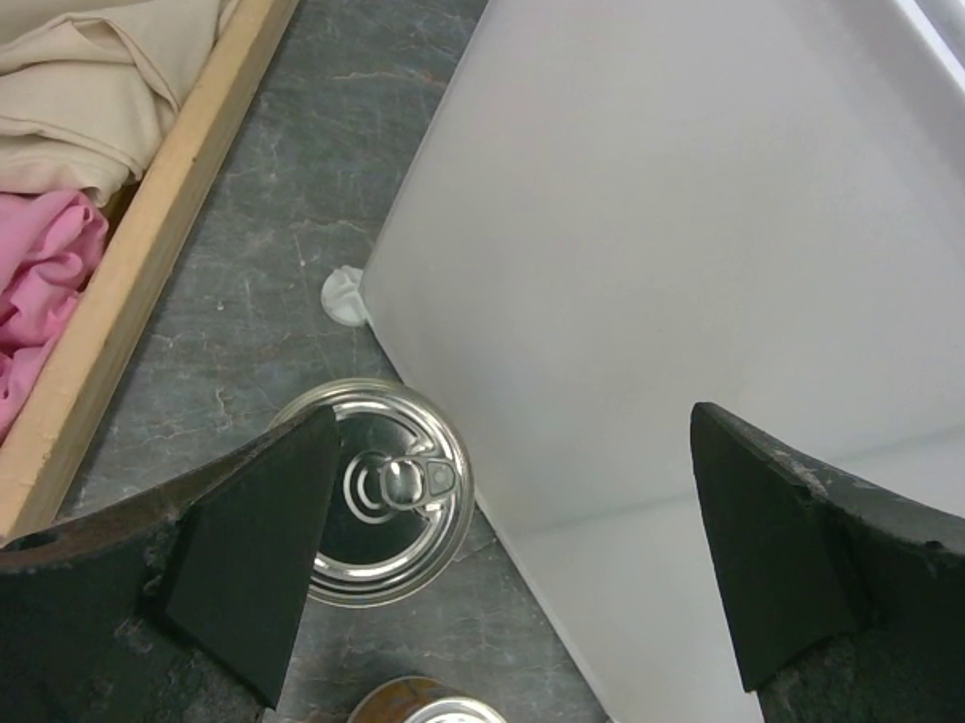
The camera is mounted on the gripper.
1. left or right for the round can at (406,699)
left
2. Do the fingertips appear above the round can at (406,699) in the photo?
yes
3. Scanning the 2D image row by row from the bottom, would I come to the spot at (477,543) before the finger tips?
yes
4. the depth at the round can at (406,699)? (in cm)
26.8
